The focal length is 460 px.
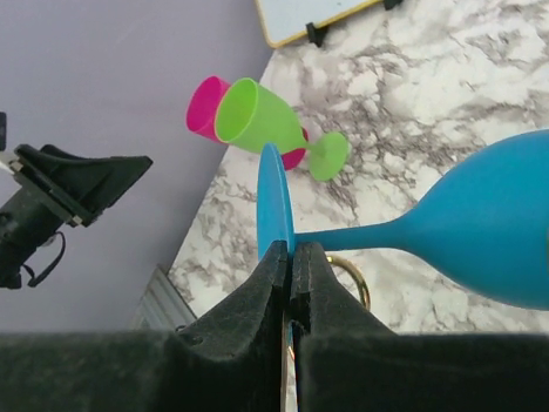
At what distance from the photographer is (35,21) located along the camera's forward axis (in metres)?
0.691

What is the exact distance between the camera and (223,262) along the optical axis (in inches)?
30.79

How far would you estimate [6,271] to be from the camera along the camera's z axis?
0.512 m

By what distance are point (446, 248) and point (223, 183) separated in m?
0.700

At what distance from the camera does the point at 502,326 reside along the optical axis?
0.413m

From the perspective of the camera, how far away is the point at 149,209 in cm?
89.1

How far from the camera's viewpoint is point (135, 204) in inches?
34.38

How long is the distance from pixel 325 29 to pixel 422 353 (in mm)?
769

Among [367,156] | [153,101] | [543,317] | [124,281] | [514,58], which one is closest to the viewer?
[543,317]

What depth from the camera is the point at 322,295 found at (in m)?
0.097

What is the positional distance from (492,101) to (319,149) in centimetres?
25.6

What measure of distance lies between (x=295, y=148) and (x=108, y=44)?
373 millimetres

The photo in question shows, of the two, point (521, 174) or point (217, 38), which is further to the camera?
point (217, 38)

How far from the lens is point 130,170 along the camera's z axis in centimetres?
50.5

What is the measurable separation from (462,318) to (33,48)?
2.268 ft

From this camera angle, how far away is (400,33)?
2.019ft

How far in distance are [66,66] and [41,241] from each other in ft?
1.118

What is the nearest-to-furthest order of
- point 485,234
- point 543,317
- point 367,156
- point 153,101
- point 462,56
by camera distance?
point 485,234
point 543,317
point 462,56
point 367,156
point 153,101

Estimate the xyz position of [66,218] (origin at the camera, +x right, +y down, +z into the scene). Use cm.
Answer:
(-20.9, 1.3, 48.5)

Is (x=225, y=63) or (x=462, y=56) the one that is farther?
(x=225, y=63)

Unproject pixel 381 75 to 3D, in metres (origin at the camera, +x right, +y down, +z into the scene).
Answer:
(0.148, -0.180, 0.621)

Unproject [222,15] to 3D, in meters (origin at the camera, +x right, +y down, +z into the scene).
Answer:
(-0.092, -0.338, 0.820)

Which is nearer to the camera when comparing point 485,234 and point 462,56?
point 485,234
